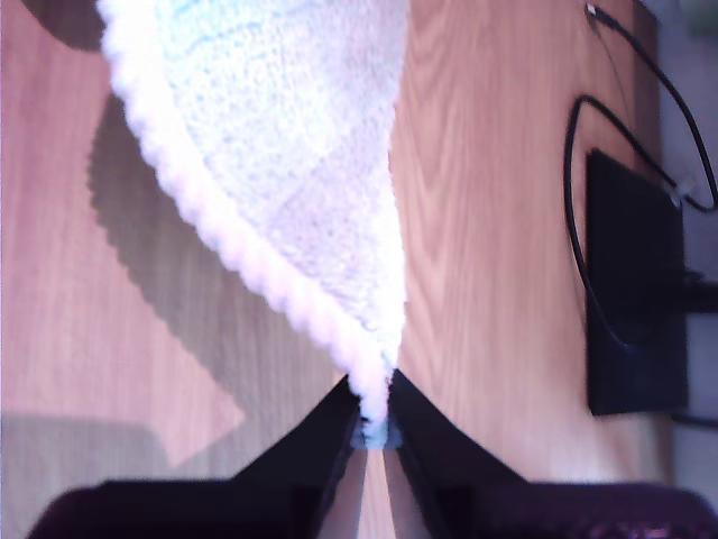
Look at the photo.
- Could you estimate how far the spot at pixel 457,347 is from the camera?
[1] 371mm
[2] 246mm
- 2
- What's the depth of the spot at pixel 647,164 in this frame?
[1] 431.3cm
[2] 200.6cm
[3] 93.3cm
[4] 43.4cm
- 4
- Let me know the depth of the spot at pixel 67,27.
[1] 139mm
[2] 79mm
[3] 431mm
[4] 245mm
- 1
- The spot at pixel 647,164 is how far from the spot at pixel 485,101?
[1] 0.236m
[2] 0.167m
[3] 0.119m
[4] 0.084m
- 1
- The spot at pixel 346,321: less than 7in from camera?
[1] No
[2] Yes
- 2
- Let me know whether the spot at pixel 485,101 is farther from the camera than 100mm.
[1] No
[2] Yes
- 2
